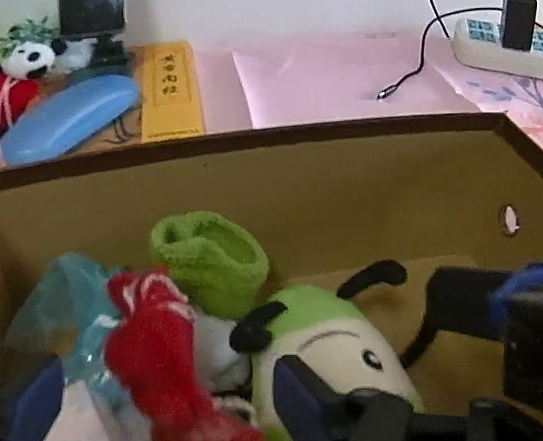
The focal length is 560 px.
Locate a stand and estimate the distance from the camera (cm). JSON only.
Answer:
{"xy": [108, 53], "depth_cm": 58.7}

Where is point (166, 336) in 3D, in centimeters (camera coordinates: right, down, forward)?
(-4.0, 4.5, 21.0)

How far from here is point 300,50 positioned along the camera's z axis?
634mm

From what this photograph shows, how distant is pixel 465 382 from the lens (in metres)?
0.290

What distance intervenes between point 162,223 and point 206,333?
0.065 metres

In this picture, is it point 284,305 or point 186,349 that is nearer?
point 186,349

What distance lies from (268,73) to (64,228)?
0.356m

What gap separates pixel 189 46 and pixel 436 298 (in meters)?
0.544

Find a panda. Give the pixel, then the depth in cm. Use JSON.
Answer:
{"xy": [32, 57], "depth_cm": 51.0}

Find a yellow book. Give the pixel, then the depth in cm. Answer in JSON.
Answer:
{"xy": [171, 91], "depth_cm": 53.9}

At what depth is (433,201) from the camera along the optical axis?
1.110ft

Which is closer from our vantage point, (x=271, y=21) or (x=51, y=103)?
(x=51, y=103)

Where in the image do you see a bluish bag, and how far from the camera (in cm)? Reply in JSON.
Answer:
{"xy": [73, 300], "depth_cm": 27.9}

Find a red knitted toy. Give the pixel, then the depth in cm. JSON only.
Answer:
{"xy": [171, 368], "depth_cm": 20.4}

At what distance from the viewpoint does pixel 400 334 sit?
1.045 ft

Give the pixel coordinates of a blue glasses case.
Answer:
[71, 118]

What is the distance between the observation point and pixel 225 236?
29.6 centimetres

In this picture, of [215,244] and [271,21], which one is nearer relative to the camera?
[215,244]

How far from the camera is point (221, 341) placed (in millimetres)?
251

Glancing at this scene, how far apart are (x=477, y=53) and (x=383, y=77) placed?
0.130m

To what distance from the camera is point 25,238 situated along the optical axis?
0.941 feet

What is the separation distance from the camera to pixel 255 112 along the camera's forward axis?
509mm

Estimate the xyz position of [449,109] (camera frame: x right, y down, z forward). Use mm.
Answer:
(177, -107, 526)
